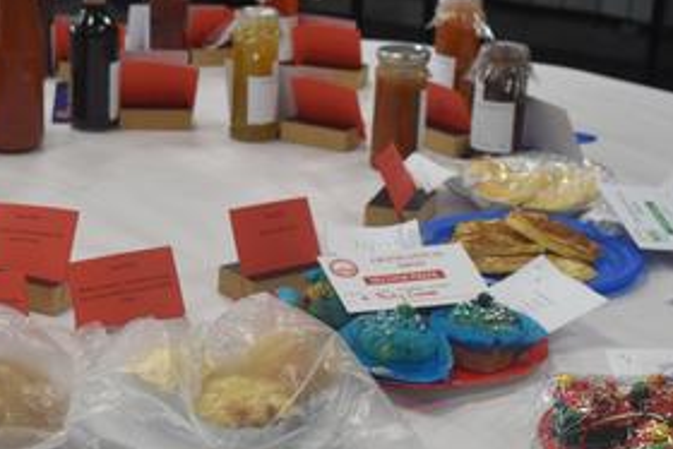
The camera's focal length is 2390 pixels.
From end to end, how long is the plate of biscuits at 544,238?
0.21 meters
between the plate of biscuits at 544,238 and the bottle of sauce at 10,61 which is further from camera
the bottle of sauce
